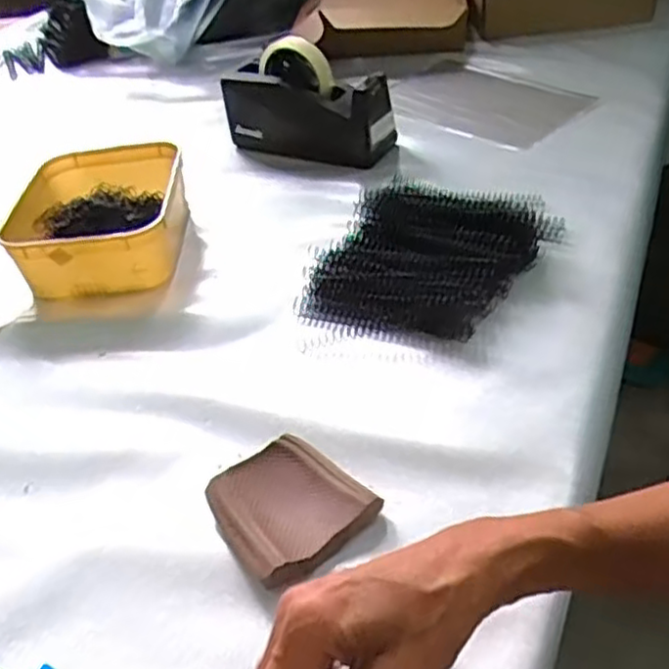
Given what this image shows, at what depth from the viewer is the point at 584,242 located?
2.217 ft

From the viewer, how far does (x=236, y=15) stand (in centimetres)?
121.5

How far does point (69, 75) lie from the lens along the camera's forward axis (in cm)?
124.7

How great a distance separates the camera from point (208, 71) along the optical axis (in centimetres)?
120.2

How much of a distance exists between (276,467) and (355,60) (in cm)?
83.2

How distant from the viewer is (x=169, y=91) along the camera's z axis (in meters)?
1.133

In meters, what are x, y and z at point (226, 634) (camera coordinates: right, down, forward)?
(-0.061, 0.169, 0.402)

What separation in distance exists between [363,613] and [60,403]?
15.17 inches

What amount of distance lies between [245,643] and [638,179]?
62.3cm

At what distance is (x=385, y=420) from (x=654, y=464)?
130.5 centimetres

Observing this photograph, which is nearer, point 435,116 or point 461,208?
point 461,208

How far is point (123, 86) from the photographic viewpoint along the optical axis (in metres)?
1.142

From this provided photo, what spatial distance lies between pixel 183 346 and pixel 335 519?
9.56 inches

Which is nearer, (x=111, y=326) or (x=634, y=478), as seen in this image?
(x=111, y=326)

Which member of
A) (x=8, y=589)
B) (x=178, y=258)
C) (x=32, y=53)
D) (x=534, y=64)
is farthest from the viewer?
(x=32, y=53)

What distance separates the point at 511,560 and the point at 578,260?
1.387 ft

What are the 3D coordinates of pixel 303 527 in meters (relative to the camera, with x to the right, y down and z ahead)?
(-0.018, 0.116, 0.427)

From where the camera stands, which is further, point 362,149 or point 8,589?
point 362,149

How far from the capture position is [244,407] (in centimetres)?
54.6

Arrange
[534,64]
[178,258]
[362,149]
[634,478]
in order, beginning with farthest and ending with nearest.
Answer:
[634,478]
[534,64]
[362,149]
[178,258]

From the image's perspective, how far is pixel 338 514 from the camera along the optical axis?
433mm

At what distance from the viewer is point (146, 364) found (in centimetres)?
59.5

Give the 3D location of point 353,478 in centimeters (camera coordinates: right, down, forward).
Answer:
(1.3, 9.6, 47.4)
